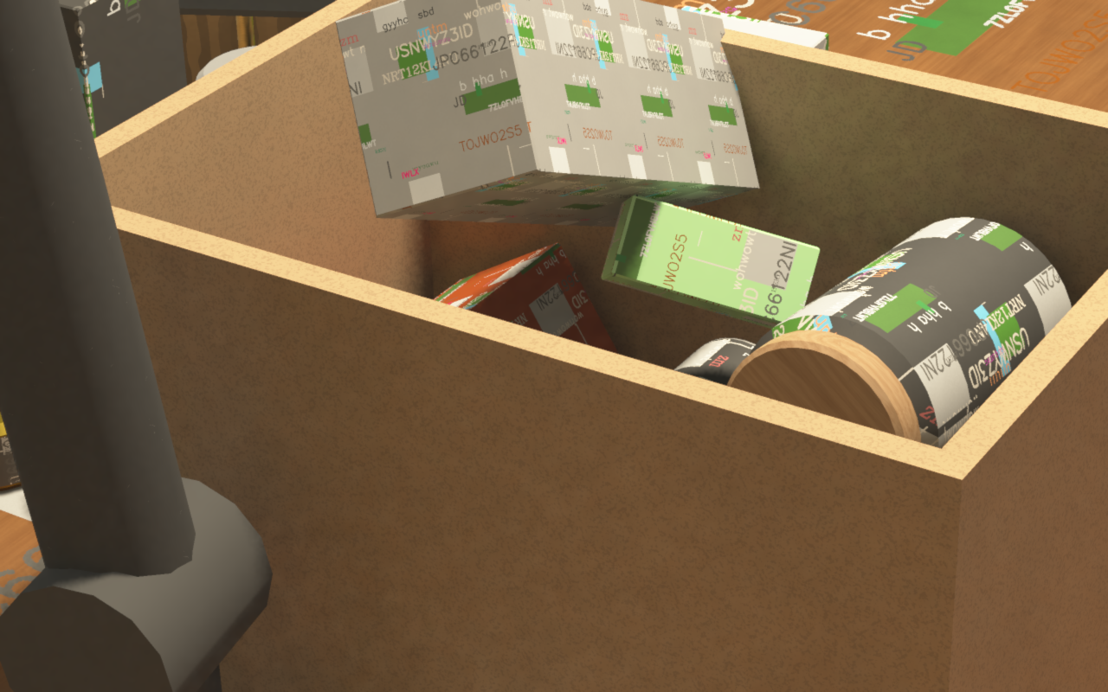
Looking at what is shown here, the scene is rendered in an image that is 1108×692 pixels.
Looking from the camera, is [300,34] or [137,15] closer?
[300,34]

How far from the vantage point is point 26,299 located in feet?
2.710

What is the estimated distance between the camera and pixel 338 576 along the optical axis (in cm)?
95.5

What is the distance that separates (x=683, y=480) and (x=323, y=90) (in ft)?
1.068

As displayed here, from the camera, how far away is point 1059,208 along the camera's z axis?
1016 mm

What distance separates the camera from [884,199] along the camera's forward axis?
3.469 feet

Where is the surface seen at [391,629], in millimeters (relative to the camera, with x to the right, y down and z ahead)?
(-58, 102, 951)

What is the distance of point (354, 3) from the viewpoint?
111.0 centimetres

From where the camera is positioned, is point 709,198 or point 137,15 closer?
point 709,198

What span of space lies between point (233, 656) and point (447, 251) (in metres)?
0.260

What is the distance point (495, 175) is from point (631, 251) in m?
0.104

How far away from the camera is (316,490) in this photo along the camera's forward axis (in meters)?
0.940

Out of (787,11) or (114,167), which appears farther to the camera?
(787,11)

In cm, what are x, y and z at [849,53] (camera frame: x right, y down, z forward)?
(17.8, -17.6, 159.5)

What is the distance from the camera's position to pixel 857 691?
843 millimetres

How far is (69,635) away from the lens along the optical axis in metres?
0.873

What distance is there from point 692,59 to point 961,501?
0.989 feet
